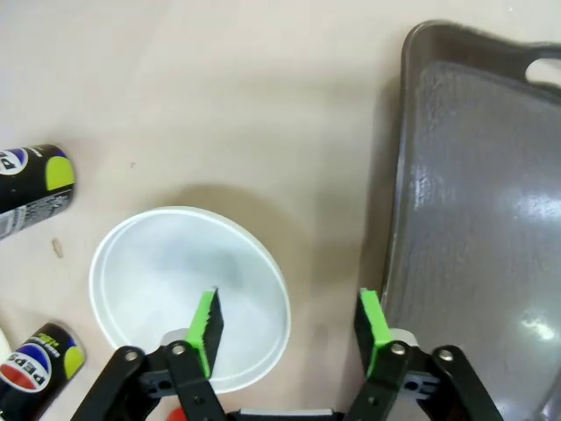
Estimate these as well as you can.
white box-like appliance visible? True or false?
False
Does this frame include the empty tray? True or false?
True
